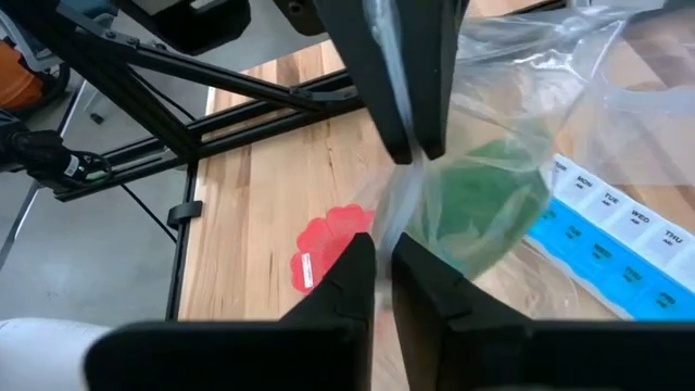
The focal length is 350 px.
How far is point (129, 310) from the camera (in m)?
1.48
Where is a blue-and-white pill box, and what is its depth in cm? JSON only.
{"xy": [608, 239], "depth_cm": 30.7}
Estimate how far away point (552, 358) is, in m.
0.04
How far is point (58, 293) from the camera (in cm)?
166.0
